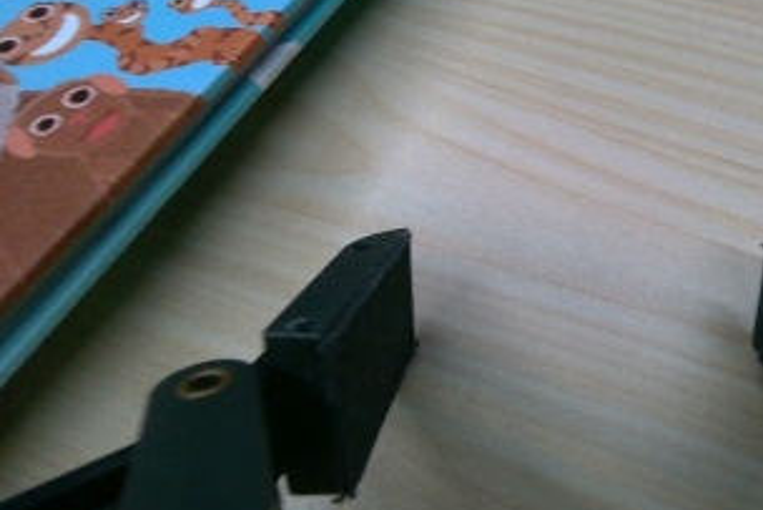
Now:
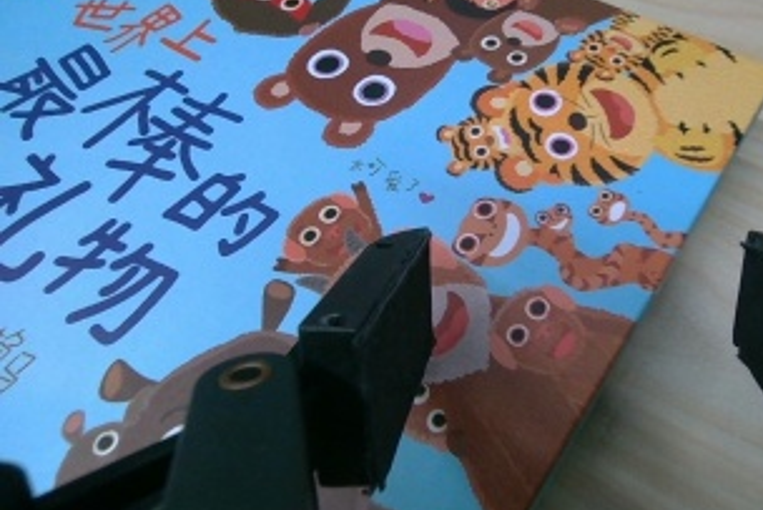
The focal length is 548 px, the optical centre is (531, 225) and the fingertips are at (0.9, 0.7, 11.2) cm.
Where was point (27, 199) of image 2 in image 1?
out of view
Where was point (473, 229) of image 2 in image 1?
[17, 32]
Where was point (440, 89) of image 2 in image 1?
out of view
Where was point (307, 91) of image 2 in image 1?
out of view
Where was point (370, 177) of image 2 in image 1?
out of view
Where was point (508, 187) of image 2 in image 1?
out of view
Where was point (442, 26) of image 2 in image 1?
out of view
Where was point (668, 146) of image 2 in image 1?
out of view
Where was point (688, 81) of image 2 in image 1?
out of view
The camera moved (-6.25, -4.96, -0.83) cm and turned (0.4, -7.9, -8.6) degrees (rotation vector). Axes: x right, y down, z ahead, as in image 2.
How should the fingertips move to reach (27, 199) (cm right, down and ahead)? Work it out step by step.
Same point in image 1: out of view, so can't triangulate
Depth: about 12.9 cm
Right of the camera = (x - centre x) * depth / focal length = (27 - 531) * 12.9 / 548 = -11.9 cm
Down from the camera = (y - centre y) * depth / focal length = (199 - 225) * 12.9 / 548 = -0.6 cm
Offset = (right, down, depth) - fingertips = (-11.9, -0.6, 12.9) - (0.9, 0.7, 11.2) = (-12.8, -1.3, 1.7) cm
Would the fingertips close on that exact spot? no
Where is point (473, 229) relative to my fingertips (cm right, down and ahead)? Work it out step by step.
Same point in image 1: (17, 32)
Lens distortion: small
Corrected for the turn = (17, 32) rotated by (-0.4, 7.9, 8.6) degrees = (174, -5)
Shift in x = 174 - 473 = -299 px
Pixels from centre = 174 - 531 = -357 px
Depth = (focal length * move right - pixels from centre * move ahead) / shift = (548 * (-6.25) - (-357) * (-0.83)) / (-299) = (-3425 - 296.31) / (-299) = -3721.31 / (-299) = 12.4 cm
Right of the camera = (x - centre x) * depth / focal length = (473 - 531) * 12.4 / 548 = -1.3 cm
Down from the camera = (y - centre y) * depth / focal length = (229 - 225) * 12.4 / 548 = 0.1 cm
Offset = (right, down, depth) - fingertips = (-1.3, 0.1, 12.4) - (0.9, 0.7, 11.2) = (-2.2, -0.6, 1.2) cm
Would the fingertips close on that exact spot? maybe
